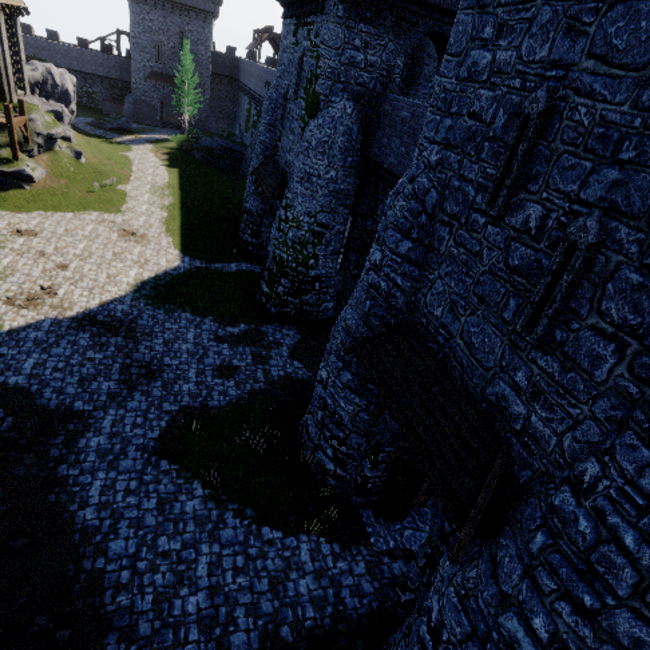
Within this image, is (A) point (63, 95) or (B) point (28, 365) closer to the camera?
(B) point (28, 365)

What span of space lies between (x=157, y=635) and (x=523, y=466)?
28.4ft

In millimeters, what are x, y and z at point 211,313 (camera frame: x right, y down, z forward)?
(-5682, -499, 21809)

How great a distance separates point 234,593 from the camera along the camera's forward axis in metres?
10.2

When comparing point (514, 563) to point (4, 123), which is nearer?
point (514, 563)

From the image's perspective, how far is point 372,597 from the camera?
10.8m

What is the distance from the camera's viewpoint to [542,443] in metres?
6.81

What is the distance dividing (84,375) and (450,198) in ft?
45.4

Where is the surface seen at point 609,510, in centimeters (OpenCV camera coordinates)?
(364, 238, 524)

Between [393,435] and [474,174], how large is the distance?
656cm

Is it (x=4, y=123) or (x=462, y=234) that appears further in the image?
(x=4, y=123)

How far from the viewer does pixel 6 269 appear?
2053 cm

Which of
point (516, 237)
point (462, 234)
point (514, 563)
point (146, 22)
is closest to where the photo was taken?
point (514, 563)

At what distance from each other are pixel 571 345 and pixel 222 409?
12.5 meters

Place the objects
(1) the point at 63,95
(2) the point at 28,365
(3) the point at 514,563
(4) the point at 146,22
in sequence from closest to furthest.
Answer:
(3) the point at 514,563 → (2) the point at 28,365 → (1) the point at 63,95 → (4) the point at 146,22

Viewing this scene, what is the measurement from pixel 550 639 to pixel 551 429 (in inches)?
116

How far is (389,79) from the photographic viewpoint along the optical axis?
65.0ft

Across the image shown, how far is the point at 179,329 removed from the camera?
19.9m

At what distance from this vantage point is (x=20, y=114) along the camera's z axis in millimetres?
30045

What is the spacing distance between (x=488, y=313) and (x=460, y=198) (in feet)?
8.82

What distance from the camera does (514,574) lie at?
622cm

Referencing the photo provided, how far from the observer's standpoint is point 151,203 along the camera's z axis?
1308 inches

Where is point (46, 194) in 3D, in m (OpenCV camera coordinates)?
(-18.41, -8.49, 29.44)
